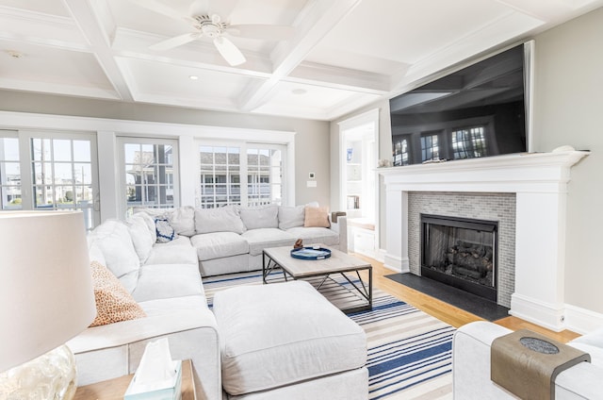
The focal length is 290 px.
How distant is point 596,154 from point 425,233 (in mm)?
1802

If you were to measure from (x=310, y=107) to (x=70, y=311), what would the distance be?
5086mm

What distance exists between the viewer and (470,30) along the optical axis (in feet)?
8.89

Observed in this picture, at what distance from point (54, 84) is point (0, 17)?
70.6 inches

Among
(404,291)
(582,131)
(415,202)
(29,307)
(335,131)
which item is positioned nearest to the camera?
(29,307)

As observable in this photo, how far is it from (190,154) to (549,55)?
14.7ft

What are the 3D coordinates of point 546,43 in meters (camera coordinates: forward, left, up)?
(2.39, -1.99, 1.27)

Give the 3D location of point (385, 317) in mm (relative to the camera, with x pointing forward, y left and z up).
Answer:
(2492, -715, -994)

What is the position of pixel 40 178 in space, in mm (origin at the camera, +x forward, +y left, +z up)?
(4098, 3644, 295)

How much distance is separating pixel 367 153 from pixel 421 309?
367 centimetres

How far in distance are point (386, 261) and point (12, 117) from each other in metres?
5.30

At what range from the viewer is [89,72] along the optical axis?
358 cm

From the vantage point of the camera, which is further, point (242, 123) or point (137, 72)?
point (242, 123)

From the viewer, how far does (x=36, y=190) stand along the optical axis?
13.4ft

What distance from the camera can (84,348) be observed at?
0.96 m

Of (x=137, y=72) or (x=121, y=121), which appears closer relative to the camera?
(x=137, y=72)

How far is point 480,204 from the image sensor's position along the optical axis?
2955 millimetres

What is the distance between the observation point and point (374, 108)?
4.40 m

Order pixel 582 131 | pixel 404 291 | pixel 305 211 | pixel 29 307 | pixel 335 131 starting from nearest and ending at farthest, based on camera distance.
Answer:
pixel 29 307
pixel 582 131
pixel 404 291
pixel 305 211
pixel 335 131

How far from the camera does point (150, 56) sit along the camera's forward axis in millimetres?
2793

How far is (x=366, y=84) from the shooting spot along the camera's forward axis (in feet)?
12.3

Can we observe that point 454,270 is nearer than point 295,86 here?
Yes

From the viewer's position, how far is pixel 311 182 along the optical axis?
5684 millimetres
